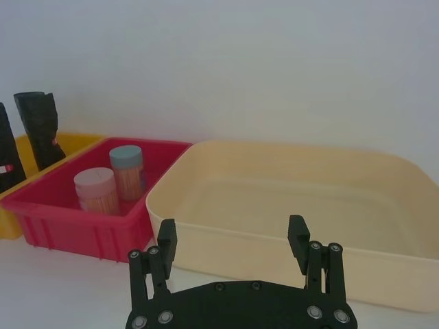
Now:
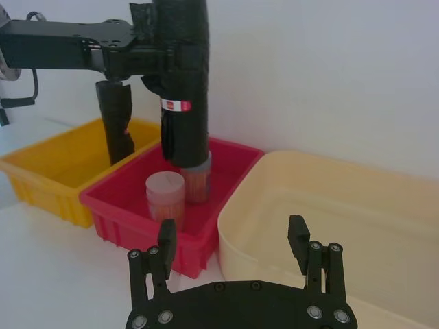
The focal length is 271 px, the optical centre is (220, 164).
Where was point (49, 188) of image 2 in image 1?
out of view
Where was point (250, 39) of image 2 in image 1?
[166, 40]
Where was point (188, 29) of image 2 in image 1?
moved
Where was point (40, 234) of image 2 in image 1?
out of view
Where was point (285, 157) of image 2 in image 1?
[213, 145]
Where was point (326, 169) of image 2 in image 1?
[250, 151]
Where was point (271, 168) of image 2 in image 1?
[202, 157]
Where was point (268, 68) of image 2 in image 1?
[186, 65]
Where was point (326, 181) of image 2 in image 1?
[252, 161]
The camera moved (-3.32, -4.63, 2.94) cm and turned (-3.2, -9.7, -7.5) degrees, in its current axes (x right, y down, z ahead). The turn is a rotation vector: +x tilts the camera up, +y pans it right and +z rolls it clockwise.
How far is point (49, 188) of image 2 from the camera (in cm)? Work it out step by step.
Same point in image 1: out of view, so can't triangulate
Depth by eye ~ 36.4 cm
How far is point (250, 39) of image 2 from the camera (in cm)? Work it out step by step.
Same point in image 1: (166, 40)
Lens distortion: small
Without the rotation = (166, 40) rotated by (3.2, 9.7, 7.5) degrees = (229, 20)
Shift in x = 229 - 250 = -21 px
Pixels from centre = 229 - 220 = 9 px
Depth = (focal length * move right - pixels from centre * move ahead) / shift = (271 * (-3.32) - 9 * 2.94) / (-21) = (-899.72 - 26.46) / (-21) = -926.18 / (-21) = 44.1 cm
